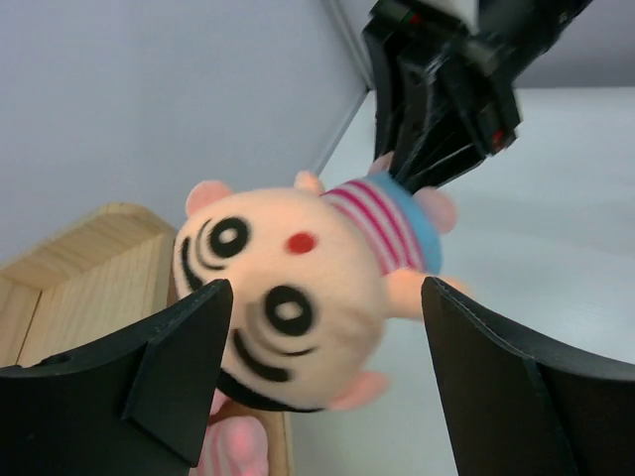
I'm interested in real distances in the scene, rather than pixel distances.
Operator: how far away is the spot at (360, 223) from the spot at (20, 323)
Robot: 41.5 centimeters.
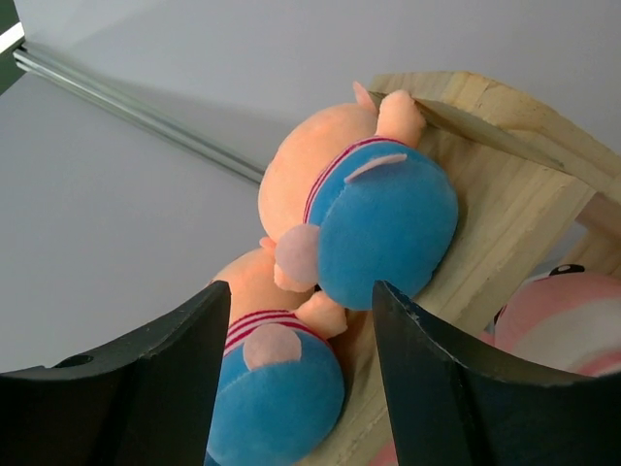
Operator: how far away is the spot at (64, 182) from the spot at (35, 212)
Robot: 6.2 centimeters.
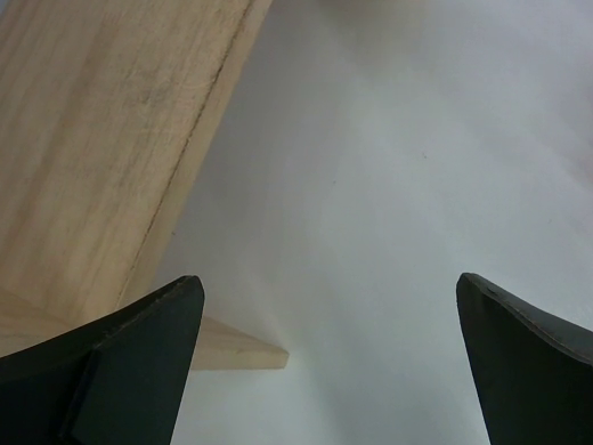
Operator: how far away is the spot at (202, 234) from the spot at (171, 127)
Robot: 24.9 centimeters.
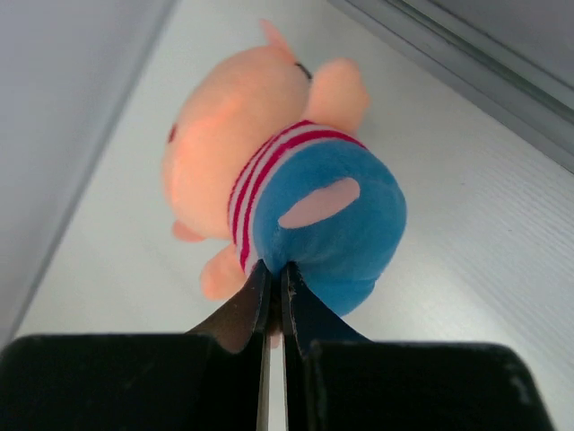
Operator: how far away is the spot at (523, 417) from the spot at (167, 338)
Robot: 3.3 centimeters.
